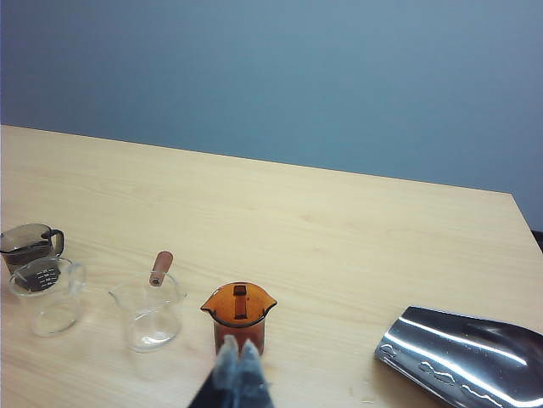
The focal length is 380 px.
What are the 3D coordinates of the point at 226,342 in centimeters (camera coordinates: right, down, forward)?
(-4.6, 13.1, 36.3)

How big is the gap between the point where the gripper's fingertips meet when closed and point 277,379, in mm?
308

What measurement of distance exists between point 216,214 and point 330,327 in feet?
0.90

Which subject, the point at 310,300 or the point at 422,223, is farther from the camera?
the point at 422,223

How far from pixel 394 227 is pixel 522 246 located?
0.19m

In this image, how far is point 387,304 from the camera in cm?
46.4

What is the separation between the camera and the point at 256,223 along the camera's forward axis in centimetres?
60.7

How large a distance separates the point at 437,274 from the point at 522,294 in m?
0.10

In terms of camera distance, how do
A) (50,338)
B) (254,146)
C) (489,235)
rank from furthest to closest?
1. (254,146)
2. (489,235)
3. (50,338)

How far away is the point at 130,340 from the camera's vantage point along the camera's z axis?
406 millimetres

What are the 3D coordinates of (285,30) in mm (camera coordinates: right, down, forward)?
(16, -298, 669)

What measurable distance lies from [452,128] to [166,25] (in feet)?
1.81

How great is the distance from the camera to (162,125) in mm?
834

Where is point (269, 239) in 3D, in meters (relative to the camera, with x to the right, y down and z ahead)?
(-0.010, 0.054, 0.569)

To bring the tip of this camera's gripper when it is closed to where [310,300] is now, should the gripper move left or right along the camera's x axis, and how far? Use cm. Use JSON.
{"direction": "right", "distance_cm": 5.0}

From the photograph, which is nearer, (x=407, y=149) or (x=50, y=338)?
(x=50, y=338)

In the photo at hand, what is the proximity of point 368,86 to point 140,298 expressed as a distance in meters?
0.51

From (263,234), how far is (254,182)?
0.552 ft

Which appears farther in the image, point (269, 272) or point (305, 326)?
point (269, 272)

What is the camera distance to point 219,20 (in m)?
0.69

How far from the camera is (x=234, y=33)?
2.276 feet

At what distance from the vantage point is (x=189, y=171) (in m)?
0.76

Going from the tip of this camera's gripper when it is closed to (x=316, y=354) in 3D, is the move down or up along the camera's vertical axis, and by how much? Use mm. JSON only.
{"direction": "down", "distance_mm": 119}

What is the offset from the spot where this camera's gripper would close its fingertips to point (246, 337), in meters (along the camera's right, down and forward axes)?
(-0.019, 0.088, 0.266)

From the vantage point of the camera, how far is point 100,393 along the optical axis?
355mm

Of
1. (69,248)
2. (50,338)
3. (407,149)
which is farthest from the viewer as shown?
(407,149)

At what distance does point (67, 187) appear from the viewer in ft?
2.24
